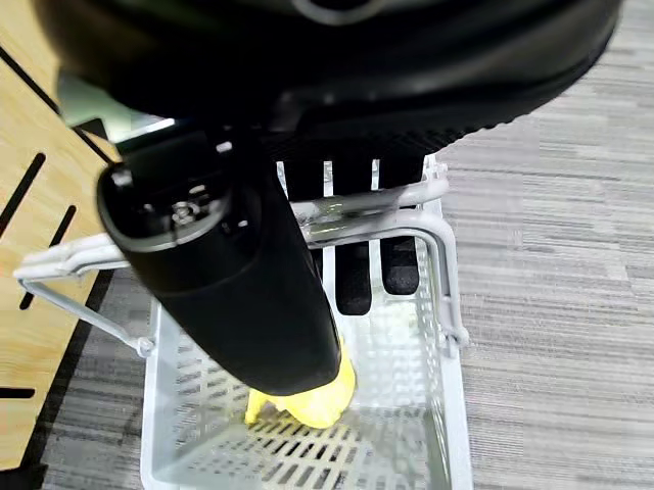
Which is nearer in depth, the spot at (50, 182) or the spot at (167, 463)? the spot at (167, 463)
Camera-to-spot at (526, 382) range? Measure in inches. 22.6 in
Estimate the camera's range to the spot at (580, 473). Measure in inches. 20.0 in
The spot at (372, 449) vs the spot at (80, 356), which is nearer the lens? the spot at (372, 449)
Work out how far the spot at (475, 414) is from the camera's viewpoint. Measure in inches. 21.9 in
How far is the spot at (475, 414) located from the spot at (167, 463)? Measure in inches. 20.0 in
